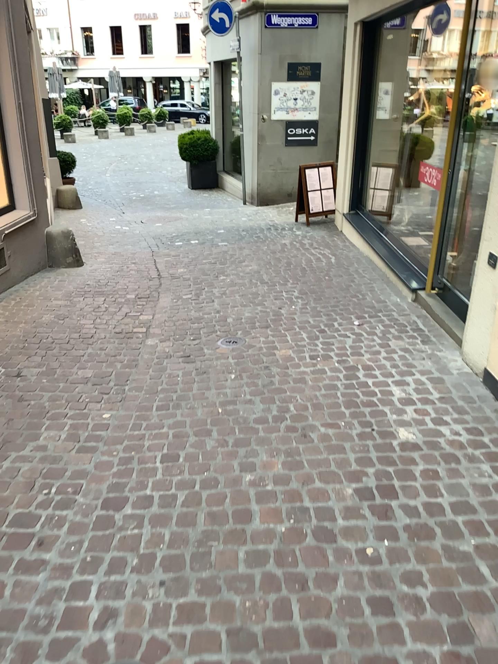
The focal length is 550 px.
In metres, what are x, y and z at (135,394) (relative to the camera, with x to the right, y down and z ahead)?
(-0.66, 0.40, 3.22)

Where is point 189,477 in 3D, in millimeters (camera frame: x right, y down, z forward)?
(-259, 675, 2443)

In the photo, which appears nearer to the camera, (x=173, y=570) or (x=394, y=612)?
(x=394, y=612)

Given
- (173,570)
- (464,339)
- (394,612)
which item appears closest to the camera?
(394,612)

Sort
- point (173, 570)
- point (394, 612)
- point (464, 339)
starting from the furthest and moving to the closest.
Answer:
point (464, 339), point (173, 570), point (394, 612)

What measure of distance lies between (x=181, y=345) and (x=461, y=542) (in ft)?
7.81

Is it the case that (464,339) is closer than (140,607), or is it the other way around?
(140,607)

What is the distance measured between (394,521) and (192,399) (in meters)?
1.39

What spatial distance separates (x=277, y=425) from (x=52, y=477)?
111 centimetres

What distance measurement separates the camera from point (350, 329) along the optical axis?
411cm

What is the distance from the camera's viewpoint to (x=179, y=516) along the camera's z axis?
7.20 ft

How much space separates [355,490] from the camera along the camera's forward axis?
2.32 meters

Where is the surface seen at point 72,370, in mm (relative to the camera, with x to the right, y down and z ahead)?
(-1113, 293, 3508)

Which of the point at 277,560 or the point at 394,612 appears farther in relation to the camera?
the point at 277,560

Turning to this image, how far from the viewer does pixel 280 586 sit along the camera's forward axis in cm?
184

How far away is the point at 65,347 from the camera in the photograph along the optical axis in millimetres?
3869

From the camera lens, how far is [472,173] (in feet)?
13.0

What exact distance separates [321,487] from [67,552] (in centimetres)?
103

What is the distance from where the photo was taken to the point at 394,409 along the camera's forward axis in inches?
116

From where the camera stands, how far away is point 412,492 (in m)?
2.29

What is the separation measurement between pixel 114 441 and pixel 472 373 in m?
2.13

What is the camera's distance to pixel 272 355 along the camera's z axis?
3.71 m

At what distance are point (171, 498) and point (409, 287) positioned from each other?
3249 mm
